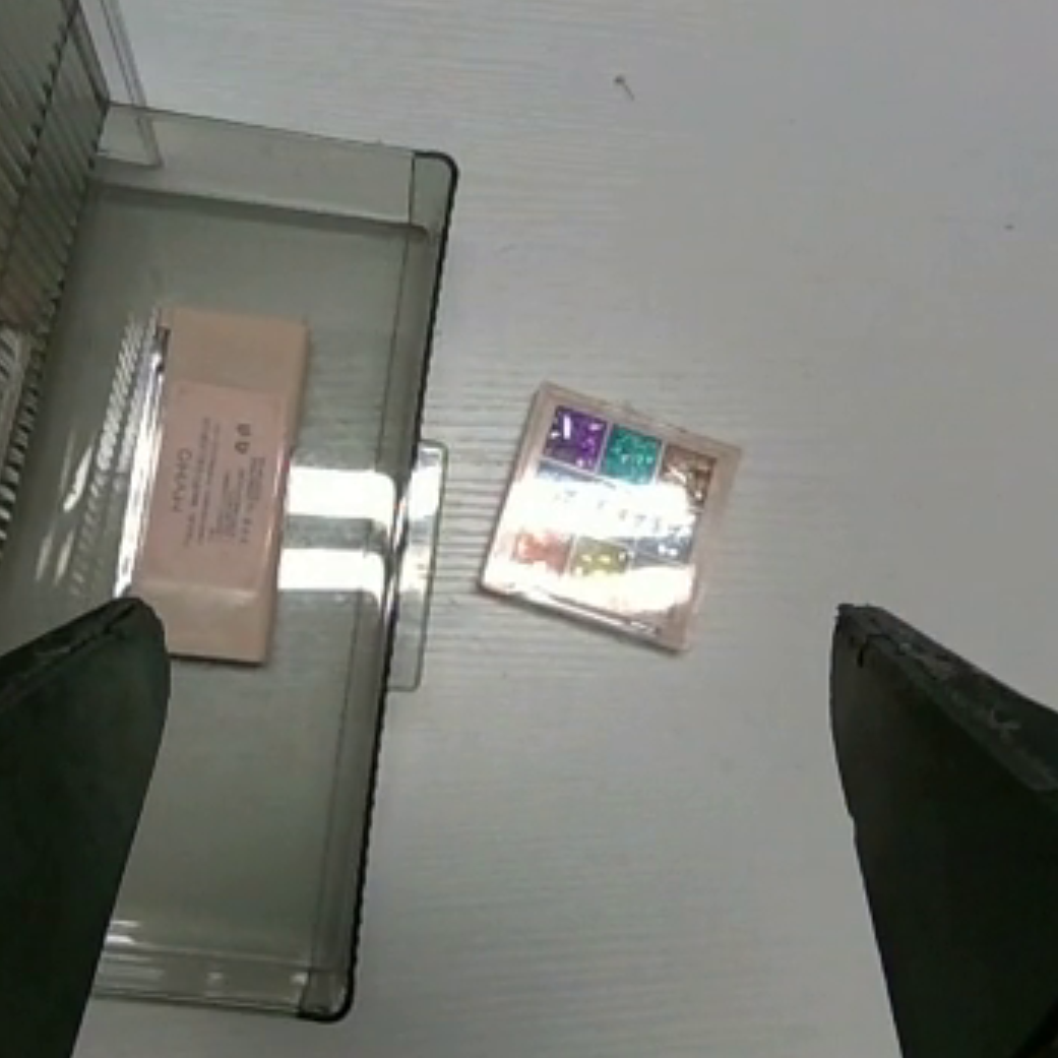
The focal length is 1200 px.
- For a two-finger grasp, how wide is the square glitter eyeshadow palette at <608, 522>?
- 6.8 cm
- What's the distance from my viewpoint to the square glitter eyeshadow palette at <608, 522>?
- 39.3 cm
